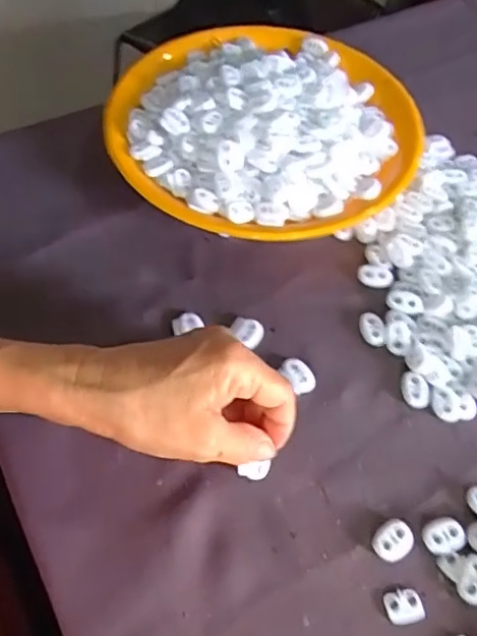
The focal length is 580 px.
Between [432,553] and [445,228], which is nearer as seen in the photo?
[432,553]

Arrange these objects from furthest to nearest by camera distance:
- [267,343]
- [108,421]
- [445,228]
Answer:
[445,228], [267,343], [108,421]

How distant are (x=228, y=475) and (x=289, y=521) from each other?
0.04 meters

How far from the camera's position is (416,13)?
24.33 inches

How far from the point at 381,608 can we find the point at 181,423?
0.469ft

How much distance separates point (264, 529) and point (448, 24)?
548 millimetres

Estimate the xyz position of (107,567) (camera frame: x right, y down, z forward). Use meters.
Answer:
(-0.068, 0.129, 0.311)

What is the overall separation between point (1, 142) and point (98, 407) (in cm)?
30.9

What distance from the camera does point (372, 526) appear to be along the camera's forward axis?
32.7cm

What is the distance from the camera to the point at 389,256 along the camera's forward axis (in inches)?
16.53

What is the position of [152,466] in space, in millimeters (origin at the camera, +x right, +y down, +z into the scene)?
(-50, 85, 340)

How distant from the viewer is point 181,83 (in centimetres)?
45.2

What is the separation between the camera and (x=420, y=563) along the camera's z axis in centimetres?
31.9

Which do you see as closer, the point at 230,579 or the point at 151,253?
the point at 230,579

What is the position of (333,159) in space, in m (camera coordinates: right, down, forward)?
(0.069, -0.117, 0.422)

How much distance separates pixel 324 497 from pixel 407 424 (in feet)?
0.23

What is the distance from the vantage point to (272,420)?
1.054ft

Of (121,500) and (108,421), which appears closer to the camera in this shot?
(108,421)

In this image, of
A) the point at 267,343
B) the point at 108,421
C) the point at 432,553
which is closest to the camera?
the point at 108,421

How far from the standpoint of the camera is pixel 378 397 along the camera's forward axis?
370 millimetres

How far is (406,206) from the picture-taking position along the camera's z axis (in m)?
0.44

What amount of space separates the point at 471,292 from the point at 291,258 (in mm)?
125

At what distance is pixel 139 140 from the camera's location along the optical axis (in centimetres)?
42.9
